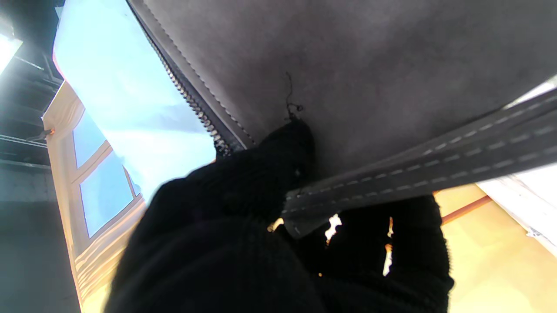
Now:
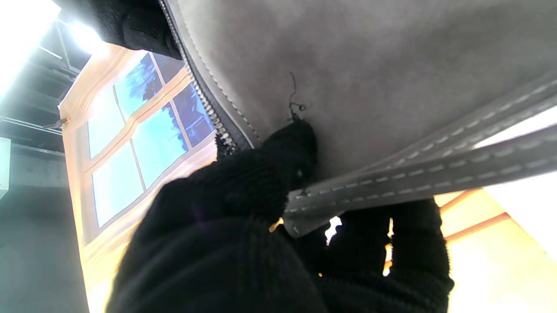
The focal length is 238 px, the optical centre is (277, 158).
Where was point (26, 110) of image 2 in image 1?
[8, 124]
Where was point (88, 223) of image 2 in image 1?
[78, 233]
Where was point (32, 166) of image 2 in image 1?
[17, 181]
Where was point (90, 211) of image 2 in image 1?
[79, 222]
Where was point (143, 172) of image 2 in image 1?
[132, 180]
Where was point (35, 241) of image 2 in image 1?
[25, 258]
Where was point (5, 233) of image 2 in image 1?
out of view
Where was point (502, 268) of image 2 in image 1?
[485, 249]
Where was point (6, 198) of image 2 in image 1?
out of view
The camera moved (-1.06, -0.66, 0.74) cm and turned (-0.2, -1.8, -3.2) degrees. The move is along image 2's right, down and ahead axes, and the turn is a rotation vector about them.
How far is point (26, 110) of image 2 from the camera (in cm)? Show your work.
Match in image 1: (8, 124)
Lens distortion: too large to triangulate
Depth ≈ 217.9 cm
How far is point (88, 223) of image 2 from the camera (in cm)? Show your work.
Match in image 1: (78, 233)
Lens distortion: small
Without the rotation = (78, 233) rotated by (0.2, 1.8, 3.2) degrees = (87, 219)
Shift in y = 219 - 223 = -4 px, too small to triangulate
Depth ≈ 72.6 cm
